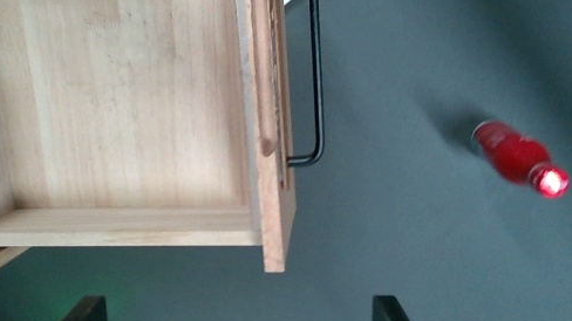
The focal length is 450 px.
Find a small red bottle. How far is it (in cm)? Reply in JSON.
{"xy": [517, 155], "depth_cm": 46.1}
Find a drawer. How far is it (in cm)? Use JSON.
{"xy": [100, 19], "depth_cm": 42.5}
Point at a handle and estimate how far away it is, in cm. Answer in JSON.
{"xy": [308, 159], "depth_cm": 36.4}
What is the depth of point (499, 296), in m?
0.629
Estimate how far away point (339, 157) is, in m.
0.623
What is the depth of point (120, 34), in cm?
42.5
